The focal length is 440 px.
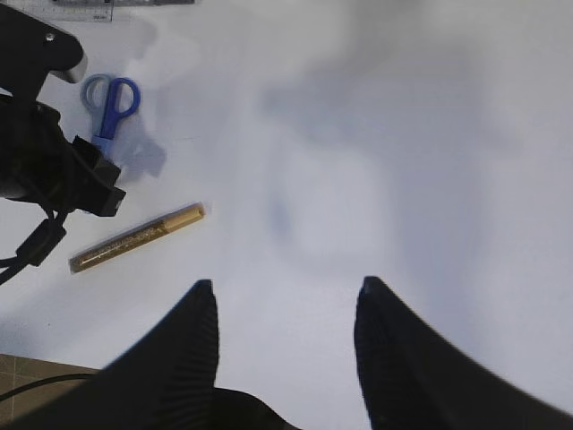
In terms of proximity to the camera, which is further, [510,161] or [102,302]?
[102,302]

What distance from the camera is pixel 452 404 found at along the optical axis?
2.55 inches

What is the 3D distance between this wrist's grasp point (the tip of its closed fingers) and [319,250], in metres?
0.244

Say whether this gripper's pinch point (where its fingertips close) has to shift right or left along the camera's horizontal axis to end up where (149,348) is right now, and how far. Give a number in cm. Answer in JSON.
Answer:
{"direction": "left", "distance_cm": 2.5}

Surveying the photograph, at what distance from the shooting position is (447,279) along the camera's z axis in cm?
34.6

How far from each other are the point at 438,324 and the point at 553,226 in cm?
11.4

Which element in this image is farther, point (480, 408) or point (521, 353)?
point (521, 353)

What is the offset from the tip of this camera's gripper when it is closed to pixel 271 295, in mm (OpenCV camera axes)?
(-12, 57, 249)

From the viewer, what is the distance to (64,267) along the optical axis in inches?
15.88

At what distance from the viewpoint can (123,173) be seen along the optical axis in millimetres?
392

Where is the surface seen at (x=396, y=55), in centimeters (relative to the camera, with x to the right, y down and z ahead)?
(8.6, -11.3, 35.0)

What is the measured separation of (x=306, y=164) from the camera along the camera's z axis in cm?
36.4

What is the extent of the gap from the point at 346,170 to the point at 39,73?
22.2 cm

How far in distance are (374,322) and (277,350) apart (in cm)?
29.0

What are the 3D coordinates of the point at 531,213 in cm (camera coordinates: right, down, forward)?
(18.4, 1.2, 33.5)

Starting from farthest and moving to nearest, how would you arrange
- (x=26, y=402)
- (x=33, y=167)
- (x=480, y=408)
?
(x=26, y=402), (x=33, y=167), (x=480, y=408)

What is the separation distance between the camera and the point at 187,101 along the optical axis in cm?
38.1

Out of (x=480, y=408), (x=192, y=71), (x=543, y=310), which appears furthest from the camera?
(x=192, y=71)

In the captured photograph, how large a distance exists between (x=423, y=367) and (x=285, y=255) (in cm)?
29.4

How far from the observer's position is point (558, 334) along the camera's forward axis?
333 mm

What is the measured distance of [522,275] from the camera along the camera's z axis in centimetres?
33.7

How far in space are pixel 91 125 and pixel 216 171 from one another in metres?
0.123

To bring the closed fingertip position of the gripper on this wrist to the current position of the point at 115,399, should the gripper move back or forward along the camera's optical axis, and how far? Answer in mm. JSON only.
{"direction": "back", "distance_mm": 54}

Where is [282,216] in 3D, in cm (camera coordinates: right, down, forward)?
(-0.4, 1.6, 36.8)

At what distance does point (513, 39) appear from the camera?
1.099 ft

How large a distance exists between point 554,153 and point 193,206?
288mm

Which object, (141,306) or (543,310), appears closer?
(543,310)
